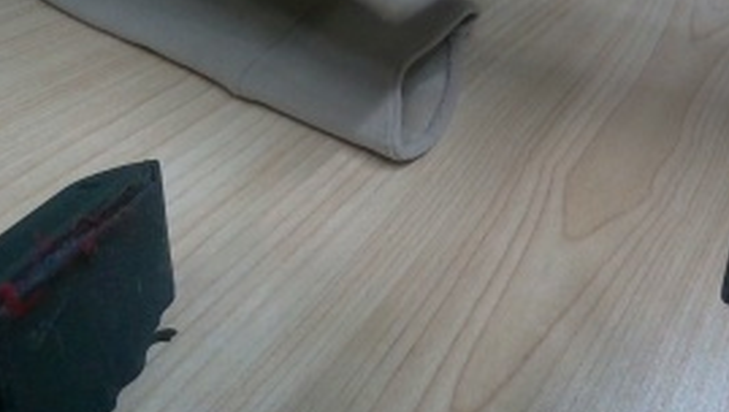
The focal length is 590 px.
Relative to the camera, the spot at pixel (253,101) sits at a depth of 0.187 metres.
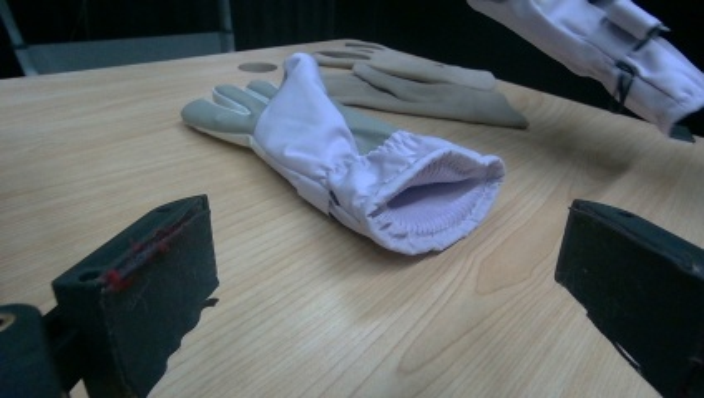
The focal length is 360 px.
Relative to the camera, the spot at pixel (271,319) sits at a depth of 0.152 metres.
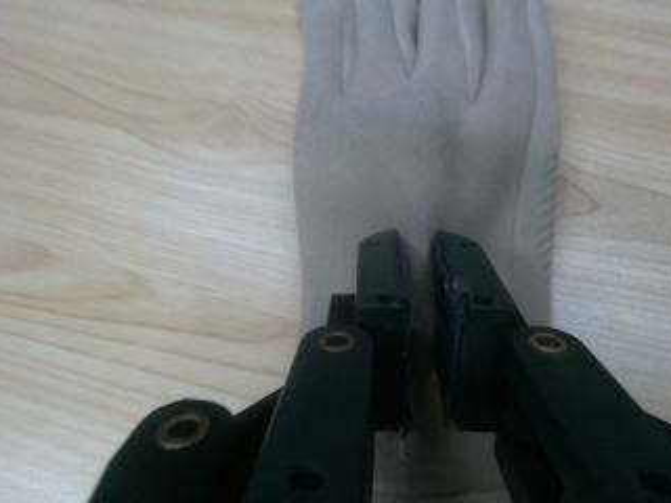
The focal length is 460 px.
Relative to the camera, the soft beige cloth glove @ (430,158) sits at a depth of 0.131 metres.
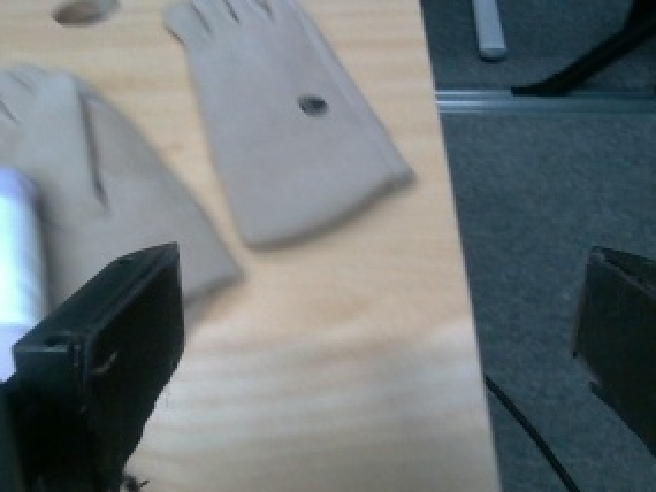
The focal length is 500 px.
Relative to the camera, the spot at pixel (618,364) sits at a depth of 0.080 metres.
